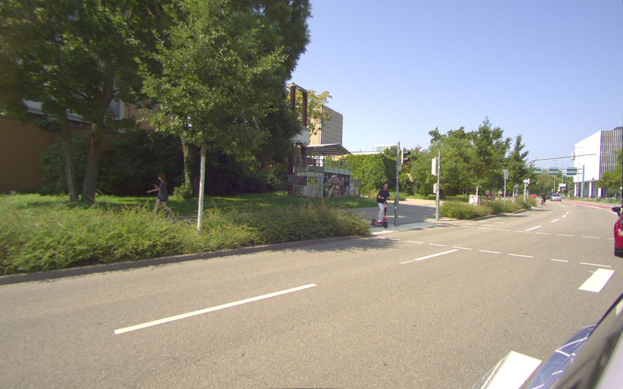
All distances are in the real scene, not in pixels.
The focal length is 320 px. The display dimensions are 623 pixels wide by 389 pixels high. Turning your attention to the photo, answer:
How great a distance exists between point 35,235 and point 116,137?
2177cm

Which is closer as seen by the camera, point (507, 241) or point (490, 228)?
point (507, 241)

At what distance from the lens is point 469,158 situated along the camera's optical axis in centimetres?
2059

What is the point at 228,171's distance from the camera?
83.7ft

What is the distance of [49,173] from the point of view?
2009 cm

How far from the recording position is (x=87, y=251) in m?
6.00

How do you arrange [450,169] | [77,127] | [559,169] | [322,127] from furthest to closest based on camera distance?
1. [559,169]
2. [322,127]
3. [450,169]
4. [77,127]

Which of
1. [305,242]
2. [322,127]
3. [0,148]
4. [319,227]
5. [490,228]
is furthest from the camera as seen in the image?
[322,127]

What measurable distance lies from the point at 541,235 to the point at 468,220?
5.65m

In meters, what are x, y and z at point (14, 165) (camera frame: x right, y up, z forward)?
(-17.81, 1.49, 19.60)

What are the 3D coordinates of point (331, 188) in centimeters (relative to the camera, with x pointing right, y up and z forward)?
(190, 19, 2543)

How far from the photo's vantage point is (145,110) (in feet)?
26.1

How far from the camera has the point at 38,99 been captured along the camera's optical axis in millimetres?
10445

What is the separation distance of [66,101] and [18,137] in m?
12.5

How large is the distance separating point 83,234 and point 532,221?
18888mm

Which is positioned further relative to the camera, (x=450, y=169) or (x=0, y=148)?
(x=450, y=169)

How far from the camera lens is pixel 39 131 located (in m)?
20.5

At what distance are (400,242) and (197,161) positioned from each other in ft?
58.8

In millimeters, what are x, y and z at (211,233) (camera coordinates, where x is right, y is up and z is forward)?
(-2224, -944, 7465)

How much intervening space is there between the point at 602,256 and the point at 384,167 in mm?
37869

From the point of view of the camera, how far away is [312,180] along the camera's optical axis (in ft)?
76.1

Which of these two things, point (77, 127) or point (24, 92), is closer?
point (24, 92)

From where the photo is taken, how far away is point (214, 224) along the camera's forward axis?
804cm
